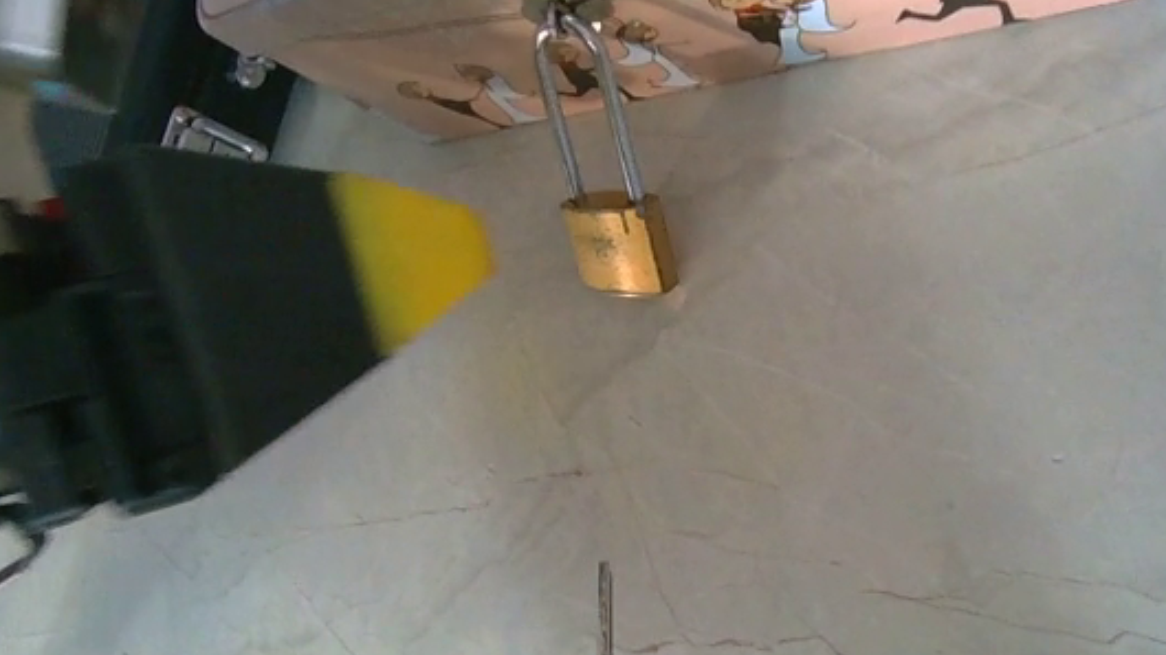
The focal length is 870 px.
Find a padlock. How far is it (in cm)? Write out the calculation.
Pixel: (621, 245)
Edge pixels: (553, 3), (636, 294)
Size in the image = √((636 − 553)² + (294 − 3)²) = 303 px
Actual size ≈ 7.5 cm
Distance from the camera = focal length × actual size / size in the image = 870 × 7.5 / 303 = 21.5 cm
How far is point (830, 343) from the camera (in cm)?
21.0
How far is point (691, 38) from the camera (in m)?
0.217
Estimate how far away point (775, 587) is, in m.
0.208
